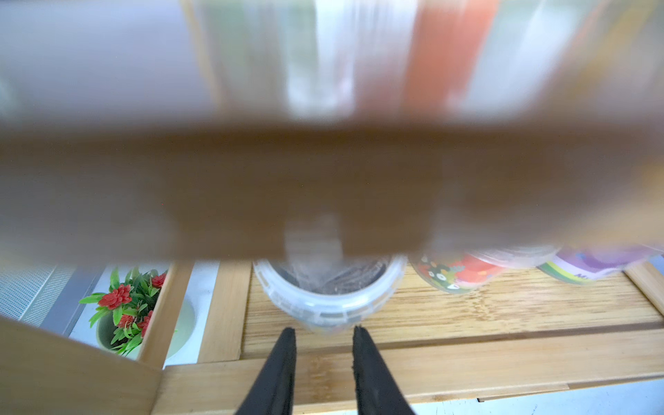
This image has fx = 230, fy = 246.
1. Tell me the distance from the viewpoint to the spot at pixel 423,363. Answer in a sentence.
I'd say 12.0 centimeters.
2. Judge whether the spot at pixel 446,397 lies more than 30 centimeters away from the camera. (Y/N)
N
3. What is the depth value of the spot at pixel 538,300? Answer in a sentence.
That's 14.4 centimeters.
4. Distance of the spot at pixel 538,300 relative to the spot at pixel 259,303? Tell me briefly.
Roughly 17.1 centimeters.
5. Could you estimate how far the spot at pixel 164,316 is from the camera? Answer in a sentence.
I'd estimate 12.0 centimeters.
